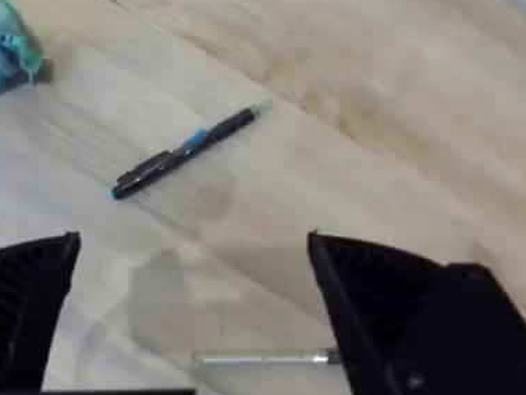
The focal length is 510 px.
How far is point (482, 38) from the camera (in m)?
0.413
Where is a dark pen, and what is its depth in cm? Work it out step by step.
Position in the image: (150, 171)
Opposite edges: (112, 192), (269, 103)
Size in pixels = √((269 − 112)² + (192 − 103)²) = 180 px
True size ≈ 14.5 cm
Depth = focal length × true size ÷ size in pixels = 510 × 14.5 ÷ 180 = 41.1 cm
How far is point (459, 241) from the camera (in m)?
0.401
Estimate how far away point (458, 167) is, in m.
0.405
